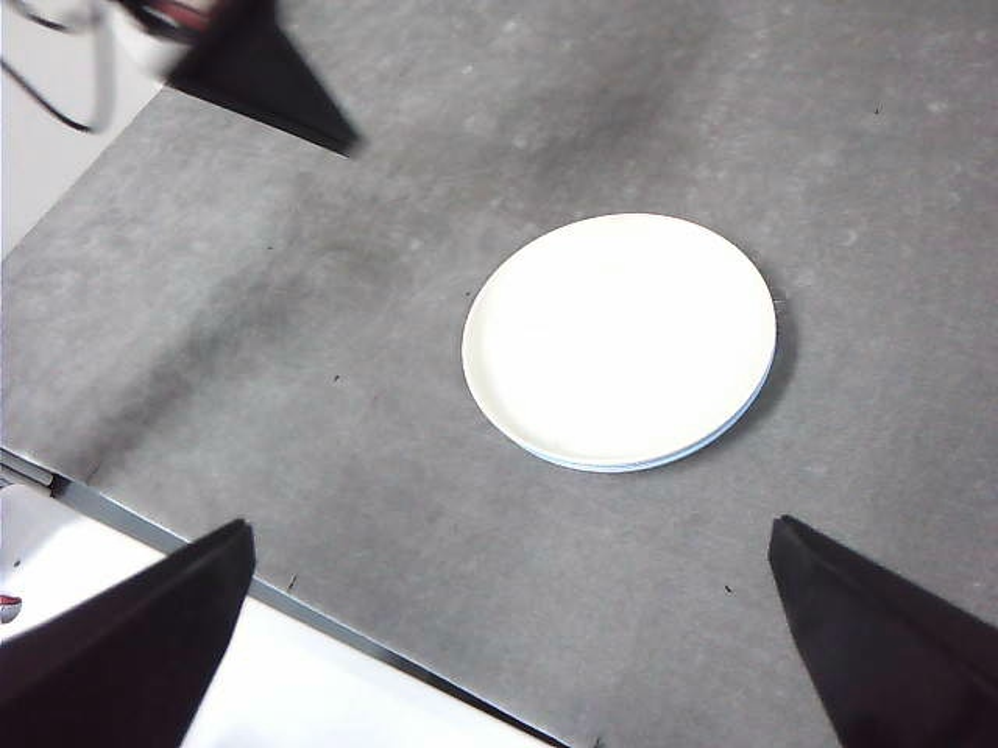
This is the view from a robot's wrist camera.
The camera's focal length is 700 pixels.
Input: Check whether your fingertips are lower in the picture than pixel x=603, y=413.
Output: yes
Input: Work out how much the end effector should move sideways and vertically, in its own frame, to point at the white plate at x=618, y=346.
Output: right: 73 mm, then down: 87 mm
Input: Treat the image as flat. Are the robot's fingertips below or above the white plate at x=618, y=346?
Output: below
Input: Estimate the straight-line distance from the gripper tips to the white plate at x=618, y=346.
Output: 370 mm
